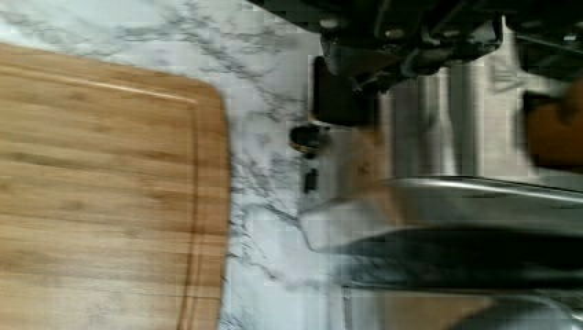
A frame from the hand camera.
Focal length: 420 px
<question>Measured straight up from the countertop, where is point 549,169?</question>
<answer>18.8 cm</answer>
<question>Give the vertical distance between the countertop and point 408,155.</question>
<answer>16.8 cm</answer>
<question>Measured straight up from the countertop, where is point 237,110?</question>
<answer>0.0 cm</answer>
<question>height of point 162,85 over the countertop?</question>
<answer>1.9 cm</answer>
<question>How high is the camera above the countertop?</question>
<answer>34.8 cm</answer>
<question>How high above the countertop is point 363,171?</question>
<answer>14.3 cm</answer>
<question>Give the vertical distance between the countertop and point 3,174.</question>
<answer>2.0 cm</answer>
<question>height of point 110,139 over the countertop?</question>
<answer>1.9 cm</answer>
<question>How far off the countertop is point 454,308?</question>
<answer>17.0 cm</answer>
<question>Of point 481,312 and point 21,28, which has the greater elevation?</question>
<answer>Point 481,312</answer>
